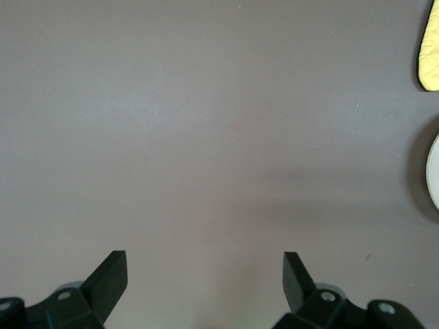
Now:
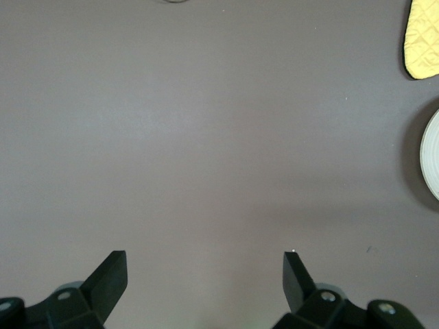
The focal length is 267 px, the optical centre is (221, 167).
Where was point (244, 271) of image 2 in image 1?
[244, 272]
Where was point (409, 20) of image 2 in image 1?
[426, 30]
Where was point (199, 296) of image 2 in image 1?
[197, 296]
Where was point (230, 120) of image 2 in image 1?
[239, 120]
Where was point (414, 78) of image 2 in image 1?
[426, 90]
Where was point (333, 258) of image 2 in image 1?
[332, 264]
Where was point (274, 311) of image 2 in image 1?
[271, 314]
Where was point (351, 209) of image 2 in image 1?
[354, 216]
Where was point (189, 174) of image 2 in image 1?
[194, 173]
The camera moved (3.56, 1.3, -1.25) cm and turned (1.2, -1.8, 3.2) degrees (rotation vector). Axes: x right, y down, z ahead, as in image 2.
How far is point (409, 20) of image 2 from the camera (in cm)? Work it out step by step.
Same point in image 1: (426, 30)
Lens distortion: small
Without the rotation = (426, 30) rotated by (-1.2, 1.8, -3.2) degrees = (429, 22)
Disparity in x = 429 - 409 = 20 px
Pixels from centre = 429 - 221 = 208 px
Depth = (focal length * move right - pixels from centre * move ahead) / disparity = (267 * 3.56 - 208 * (-1.25)) / 20 = (950.52 - (-260)) / 20 = 1210.52 / 20 = 60.5 cm
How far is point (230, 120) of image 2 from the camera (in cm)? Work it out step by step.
Same point in image 1: (239, 120)
Lens distortion: small
Without the rotation = (239, 120) rotated by (-1.2, 1.8, -3.2) degrees = (245, 124)
Disparity in x = 245 - 230 = 15 px
Pixels from centre = 245 - 221 = 24 px
Depth = (focal length * move right - pixels from centre * move ahead) / disparity = (267 * 3.56 - 24 * (-1.25)) / 15 = (950.52 - (-30)) / 15 = 980.52 / 15 = 65.4 cm
